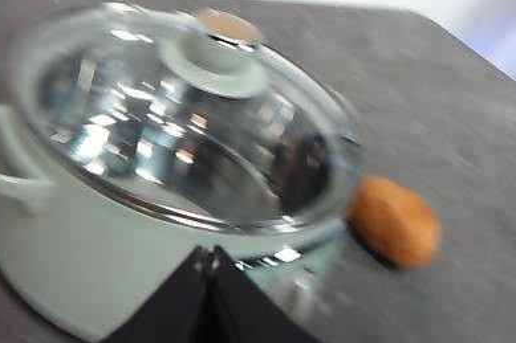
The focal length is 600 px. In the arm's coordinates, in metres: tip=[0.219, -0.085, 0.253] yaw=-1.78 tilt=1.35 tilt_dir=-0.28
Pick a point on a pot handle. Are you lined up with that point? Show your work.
Pot handle: pixel (33, 190)
Where the gripper would land if it went straight down: below the image
Error right in the image ≈ -0.058 m
Error up in the image ≈ 0.153 m
Image right, in the arm's axes = (cos(yaw), sin(yaw)) = (cos(-1.78), sin(-1.78)) = (-0.208, -0.978)
Image up, in the arm's axes = (-sin(yaw), cos(yaw)) = (0.978, -0.208)
Move = error right × image right + error up × image up = -0.058 × (-0.208, -0.978) + 0.153 × (0.978, -0.208) = (0.162, 0.025) m
Target = tip + move = (0.219, -0.085) + (0.162, 0.025) = (0.381, -0.060) m
Length of the move = √(0.162² + 0.025²) = 0.164 m
Lined up (within 0.02 m)? 0.164 ≥ 0.02, so no
